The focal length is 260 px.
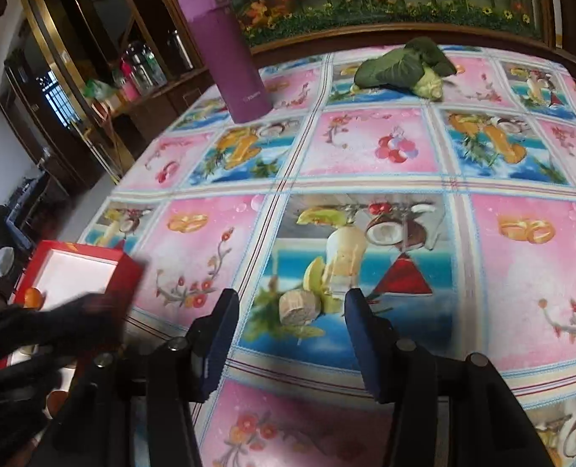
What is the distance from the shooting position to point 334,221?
7.28 inches

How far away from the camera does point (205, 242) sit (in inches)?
8.46

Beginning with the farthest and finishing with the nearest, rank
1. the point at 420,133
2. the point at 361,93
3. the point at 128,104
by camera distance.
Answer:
the point at 128,104 > the point at 361,93 > the point at 420,133

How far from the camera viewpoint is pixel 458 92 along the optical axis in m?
0.258

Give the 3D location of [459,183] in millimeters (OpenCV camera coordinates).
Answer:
(135, -39, 169)

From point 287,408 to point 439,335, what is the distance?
0.295ft

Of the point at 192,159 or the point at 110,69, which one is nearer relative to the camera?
the point at 192,159

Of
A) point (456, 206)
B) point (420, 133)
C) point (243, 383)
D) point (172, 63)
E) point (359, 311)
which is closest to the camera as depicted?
point (359, 311)

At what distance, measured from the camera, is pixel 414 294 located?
0.437 feet

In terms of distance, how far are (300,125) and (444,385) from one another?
0.296m

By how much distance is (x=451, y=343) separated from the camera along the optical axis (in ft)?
0.357

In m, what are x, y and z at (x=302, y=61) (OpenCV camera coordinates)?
(0.026, -0.325, 0.409)

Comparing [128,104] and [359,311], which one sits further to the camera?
[128,104]

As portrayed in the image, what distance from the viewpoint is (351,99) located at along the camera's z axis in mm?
308

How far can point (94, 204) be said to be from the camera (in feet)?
8.010

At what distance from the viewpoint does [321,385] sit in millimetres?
119

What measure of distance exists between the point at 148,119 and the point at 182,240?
5.059 ft

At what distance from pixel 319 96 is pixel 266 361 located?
0.346 metres

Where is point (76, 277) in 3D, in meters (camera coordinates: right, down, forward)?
(-0.259, 0.054, 0.236)

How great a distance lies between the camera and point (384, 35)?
797 millimetres

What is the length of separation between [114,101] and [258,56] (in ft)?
3.821

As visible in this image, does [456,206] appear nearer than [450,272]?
No

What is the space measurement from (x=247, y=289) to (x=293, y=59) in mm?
1199
